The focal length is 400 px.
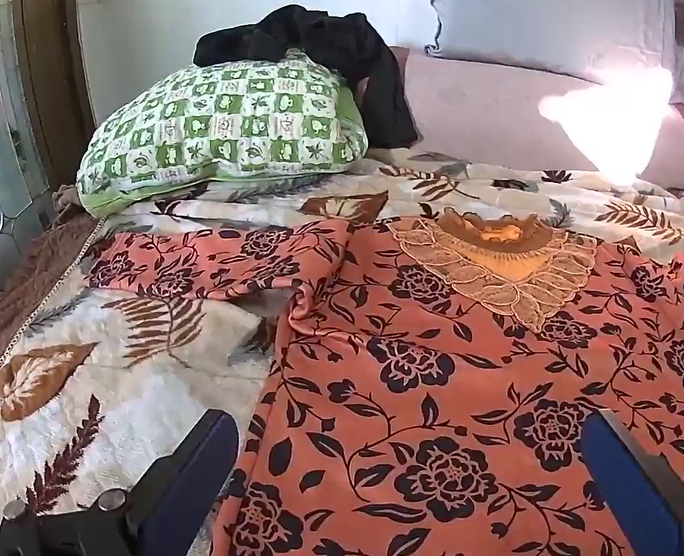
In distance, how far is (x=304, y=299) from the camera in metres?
0.398

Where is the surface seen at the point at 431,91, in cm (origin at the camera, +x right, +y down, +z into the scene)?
(15.5, -34.9, 68.0)

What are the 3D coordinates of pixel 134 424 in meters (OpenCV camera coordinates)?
(-0.198, 0.130, 0.322)

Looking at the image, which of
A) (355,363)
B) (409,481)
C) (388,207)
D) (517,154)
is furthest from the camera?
(517,154)

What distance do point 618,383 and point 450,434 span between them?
18.5 centimetres

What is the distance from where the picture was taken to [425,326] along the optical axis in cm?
40.8

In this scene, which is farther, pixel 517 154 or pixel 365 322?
pixel 517 154

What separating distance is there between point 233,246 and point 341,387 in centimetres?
26.7

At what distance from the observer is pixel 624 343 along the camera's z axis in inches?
14.06

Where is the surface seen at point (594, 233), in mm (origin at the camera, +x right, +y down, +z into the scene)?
(382, -73, 527)

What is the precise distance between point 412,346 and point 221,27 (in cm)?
100.0

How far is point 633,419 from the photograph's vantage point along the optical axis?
282mm

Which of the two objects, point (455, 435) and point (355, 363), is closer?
point (455, 435)

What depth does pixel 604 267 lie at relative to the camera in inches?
18.31

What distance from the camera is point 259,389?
0.353 m

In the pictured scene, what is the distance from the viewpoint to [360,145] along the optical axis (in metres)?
0.631

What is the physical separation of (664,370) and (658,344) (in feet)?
0.138

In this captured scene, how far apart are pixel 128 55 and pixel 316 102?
0.833 meters

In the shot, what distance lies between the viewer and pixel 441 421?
0.314 m

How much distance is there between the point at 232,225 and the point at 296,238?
0.134 meters

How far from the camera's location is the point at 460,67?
2.280 feet

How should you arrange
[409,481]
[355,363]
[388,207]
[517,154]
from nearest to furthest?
1. [409,481]
2. [355,363]
3. [388,207]
4. [517,154]

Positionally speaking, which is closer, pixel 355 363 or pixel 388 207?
pixel 355 363
